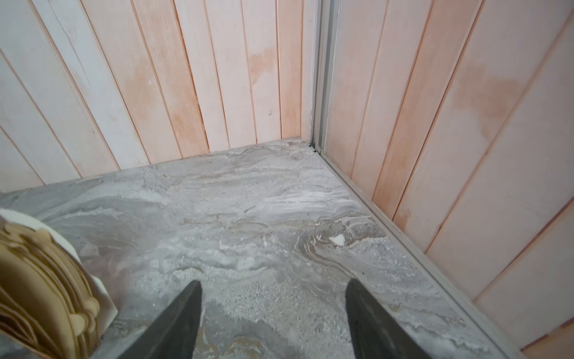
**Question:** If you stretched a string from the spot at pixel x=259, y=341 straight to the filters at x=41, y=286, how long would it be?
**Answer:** 20.3cm

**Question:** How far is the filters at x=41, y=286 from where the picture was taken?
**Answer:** 17.8cm

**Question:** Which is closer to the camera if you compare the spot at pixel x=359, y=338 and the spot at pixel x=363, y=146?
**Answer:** the spot at pixel x=359, y=338

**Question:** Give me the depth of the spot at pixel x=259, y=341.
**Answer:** 19.7cm

